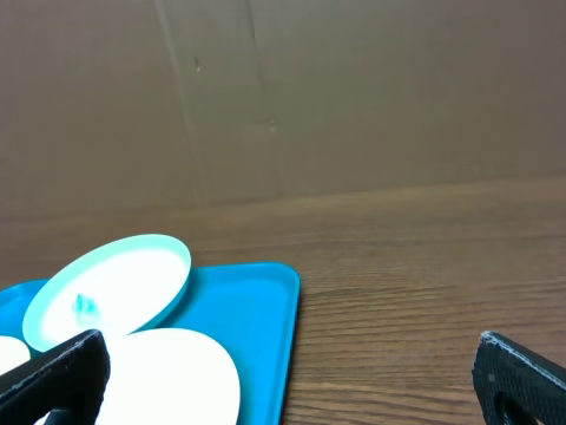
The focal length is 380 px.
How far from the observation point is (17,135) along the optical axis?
714 millimetres

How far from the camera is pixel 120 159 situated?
0.687 meters

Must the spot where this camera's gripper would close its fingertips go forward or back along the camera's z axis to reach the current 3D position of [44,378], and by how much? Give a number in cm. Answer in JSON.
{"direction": "back", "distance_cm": 2.3}

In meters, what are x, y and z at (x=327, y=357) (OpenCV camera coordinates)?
(0.038, 0.123, 0.326)

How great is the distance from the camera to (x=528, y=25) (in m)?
0.466

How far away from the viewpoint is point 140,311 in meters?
0.422

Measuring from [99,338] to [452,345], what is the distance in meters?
0.295

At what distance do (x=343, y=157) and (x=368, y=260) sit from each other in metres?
0.209

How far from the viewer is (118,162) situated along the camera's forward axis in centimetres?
69.0

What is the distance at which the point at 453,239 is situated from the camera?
443 millimetres

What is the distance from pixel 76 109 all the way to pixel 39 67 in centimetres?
8.4

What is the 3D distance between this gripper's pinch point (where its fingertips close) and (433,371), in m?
0.245

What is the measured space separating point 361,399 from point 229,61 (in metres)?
0.481

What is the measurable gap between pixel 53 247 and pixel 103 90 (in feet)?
0.905

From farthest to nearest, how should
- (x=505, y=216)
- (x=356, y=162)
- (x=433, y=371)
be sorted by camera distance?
(x=356, y=162) > (x=505, y=216) > (x=433, y=371)

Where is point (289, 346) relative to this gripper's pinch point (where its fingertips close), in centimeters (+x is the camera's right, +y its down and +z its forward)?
(0.5, 8.1, 23.6)

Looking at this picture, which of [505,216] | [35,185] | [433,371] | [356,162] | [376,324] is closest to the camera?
[433,371]

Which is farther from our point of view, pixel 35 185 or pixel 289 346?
pixel 35 185

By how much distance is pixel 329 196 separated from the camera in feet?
2.013

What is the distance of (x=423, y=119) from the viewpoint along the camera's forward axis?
54.3 centimetres

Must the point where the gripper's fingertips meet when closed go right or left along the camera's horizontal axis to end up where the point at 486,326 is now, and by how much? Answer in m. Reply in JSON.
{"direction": "right", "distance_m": 0.172}

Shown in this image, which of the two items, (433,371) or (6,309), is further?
(6,309)

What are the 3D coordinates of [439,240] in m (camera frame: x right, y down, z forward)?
(0.184, 0.033, 0.446)

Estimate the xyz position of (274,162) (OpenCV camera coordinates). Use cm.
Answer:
(-1.4, -8.2, 62.4)

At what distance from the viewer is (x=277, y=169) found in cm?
62.8

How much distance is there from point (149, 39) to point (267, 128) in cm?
22.2

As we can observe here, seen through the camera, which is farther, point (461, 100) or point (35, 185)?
point (35, 185)
